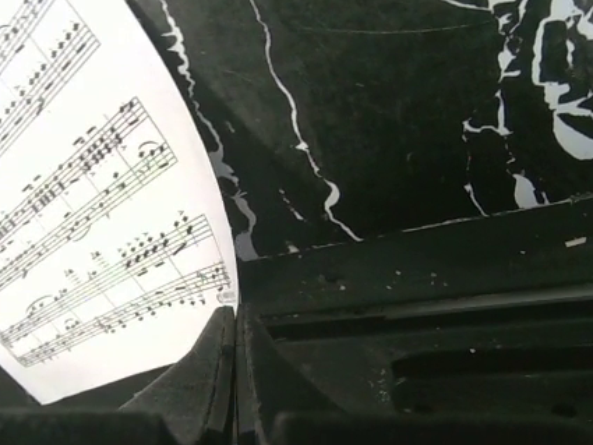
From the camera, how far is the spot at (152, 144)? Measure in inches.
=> 6.7 in.
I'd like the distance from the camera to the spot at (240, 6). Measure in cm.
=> 13.9 cm.
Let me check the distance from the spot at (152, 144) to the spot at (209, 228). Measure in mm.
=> 32 mm.
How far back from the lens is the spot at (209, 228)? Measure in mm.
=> 179 mm.
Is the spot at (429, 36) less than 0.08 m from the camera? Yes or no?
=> No.
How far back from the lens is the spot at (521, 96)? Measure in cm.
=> 12.9 cm.
